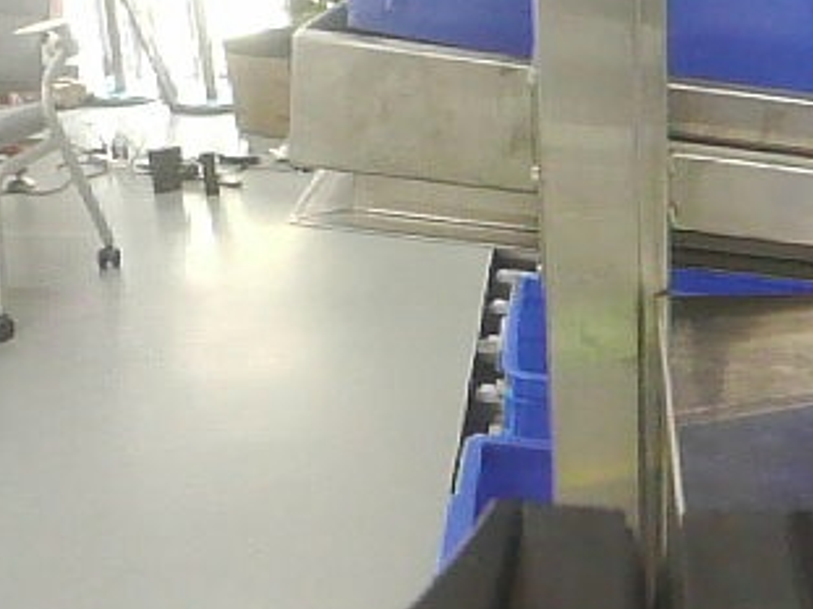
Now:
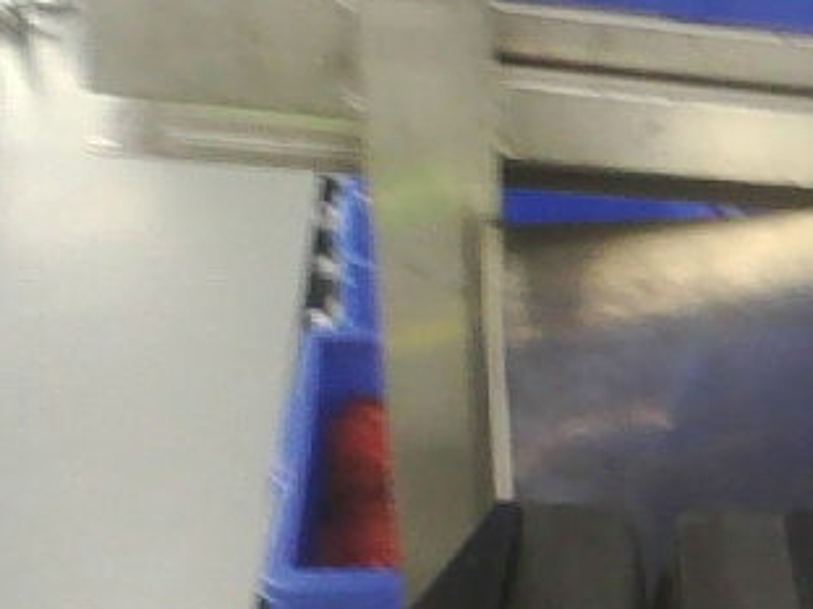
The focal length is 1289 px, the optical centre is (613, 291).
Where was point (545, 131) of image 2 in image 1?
[715, 201]
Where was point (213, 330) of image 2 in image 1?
[371, 457]
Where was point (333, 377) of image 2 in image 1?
[496, 480]
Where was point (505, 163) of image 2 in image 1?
[677, 236]
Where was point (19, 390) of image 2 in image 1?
[188, 508]
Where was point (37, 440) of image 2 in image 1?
[202, 556]
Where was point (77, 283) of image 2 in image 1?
[246, 410]
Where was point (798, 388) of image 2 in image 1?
out of view
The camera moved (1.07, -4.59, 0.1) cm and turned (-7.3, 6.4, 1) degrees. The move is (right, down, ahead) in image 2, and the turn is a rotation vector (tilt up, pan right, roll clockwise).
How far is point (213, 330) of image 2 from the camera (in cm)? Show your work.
Match in image 1: (371, 457)
Lens distortion: small
Corrected for the turn = (371, 457) rotated by (7.3, -6.4, -1) degrees = (222, 300)
Parallax in y = 300 - 330 = -30 px
Pixels from centre = 300 - 291 = 9 px
Depth = (focal length * move down - pixels from centre * move ahead) / parallax = (1289 * (-4.59) - 9 * 0.1) / (-30) = (-5916.51 - 0.9) / (-30) = -5917.41 / (-30) = 197.2 cm
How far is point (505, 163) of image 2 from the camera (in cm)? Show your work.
Match in image 1: (677, 236)
Lens distortion: small
Corrected for the turn = (677, 236) rotated by (7.3, -6.4, -1) degrees = (530, 70)
Parallax in y = 70 - 163 = -93 px
Pixels from centre = 70 - 291 = -221 px
Depth = (focal length * move down - pixels from centre * move ahead) / parallax = (1289 * (-4.59) - (-221) * 0.1) / (-93) = (-5916.51 - (-22.1)) / (-93) = -5894.41 / (-93) = 63.4 cm
